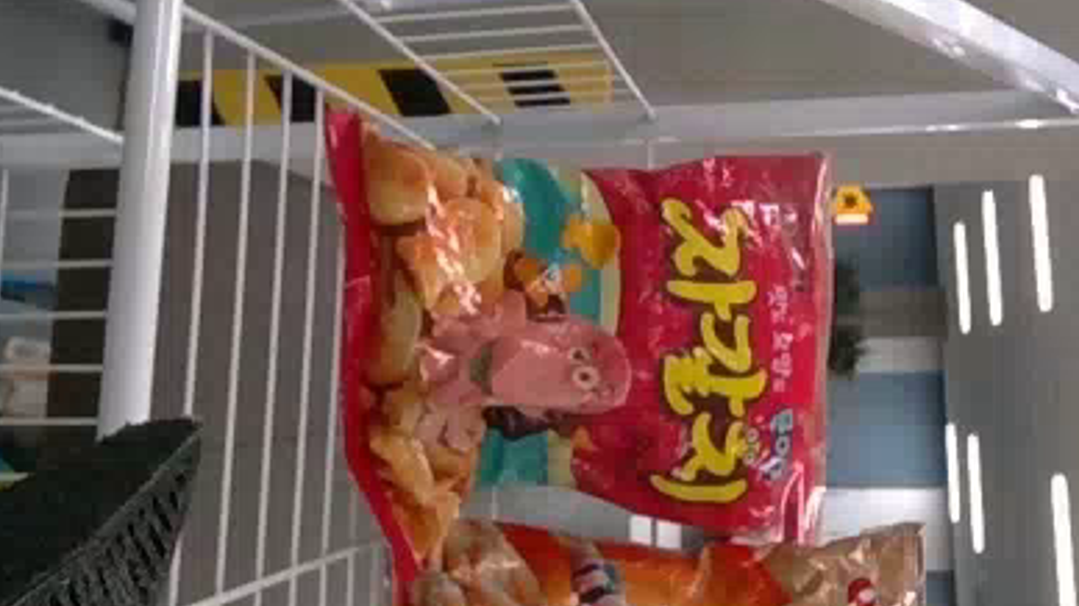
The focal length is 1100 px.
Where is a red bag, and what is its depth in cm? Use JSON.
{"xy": [610, 332], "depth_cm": 41.7}
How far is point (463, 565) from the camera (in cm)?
43.5
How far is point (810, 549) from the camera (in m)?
0.436
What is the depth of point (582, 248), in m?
0.430
